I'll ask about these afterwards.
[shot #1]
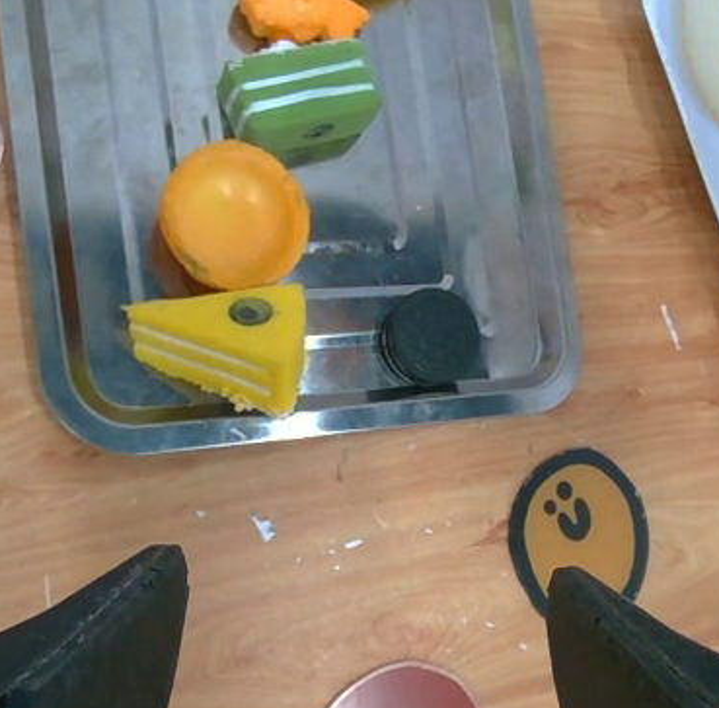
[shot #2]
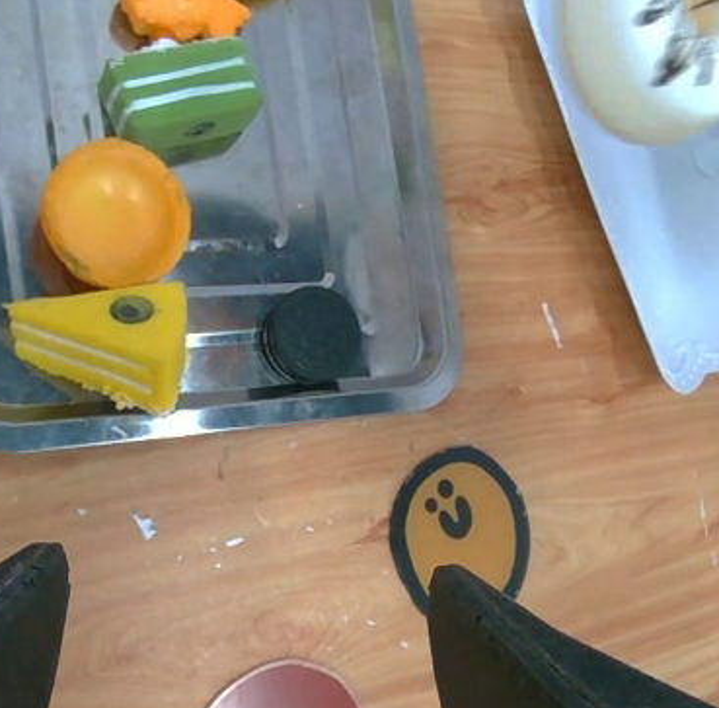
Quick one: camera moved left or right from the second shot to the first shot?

left

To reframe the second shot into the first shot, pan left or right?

left

